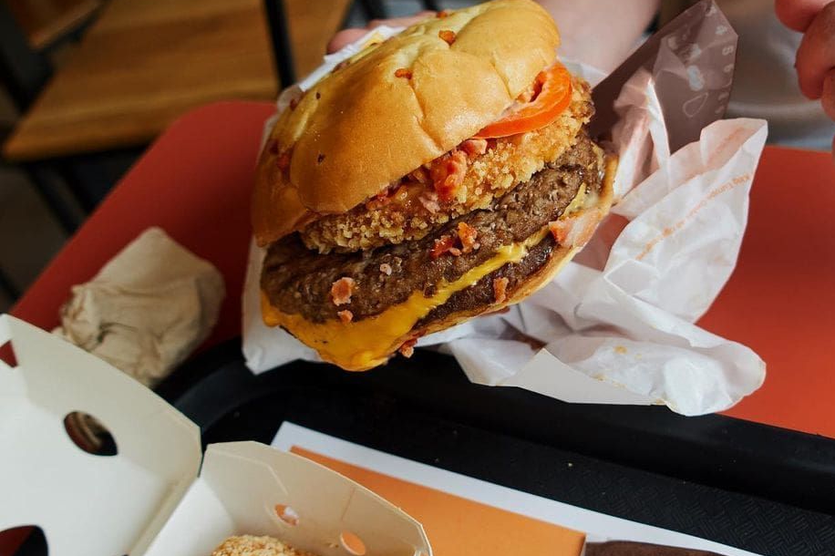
the burger seen at (426, 182) - width:
123 mm.
the beef patty seen at (415, 258) long side:
109 mm.
the bottom bun seen at (441, 309) max extent:
103 mm.
